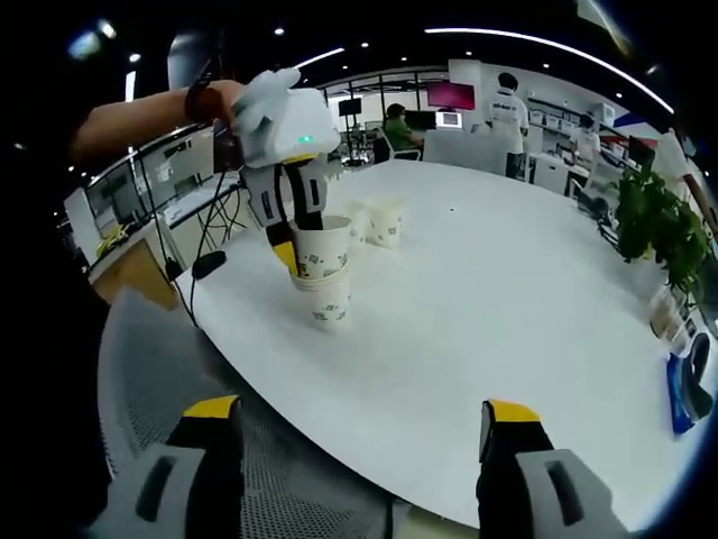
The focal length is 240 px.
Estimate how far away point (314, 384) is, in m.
0.261
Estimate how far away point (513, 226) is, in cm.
50.4
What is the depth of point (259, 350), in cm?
30.4
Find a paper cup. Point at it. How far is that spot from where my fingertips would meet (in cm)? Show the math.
Where the fingertips would meet: pixel (380, 381), depth ≈ 12.8 cm
Paper cup: pixel (322, 249), depth ≈ 23.8 cm
Forward = object depth - fingertip depth = 23.8 - 12.8 = 11.0 cm
Right of the fingertips ≈ -5.1 cm
Down from the fingertips ≈ -9.2 cm
Distance = sqrt(forward^2 + right^2 + down^2) = sqrt(11.0^2 + (-5.1)^2 + (-9.2)^2) = 15.2 cm
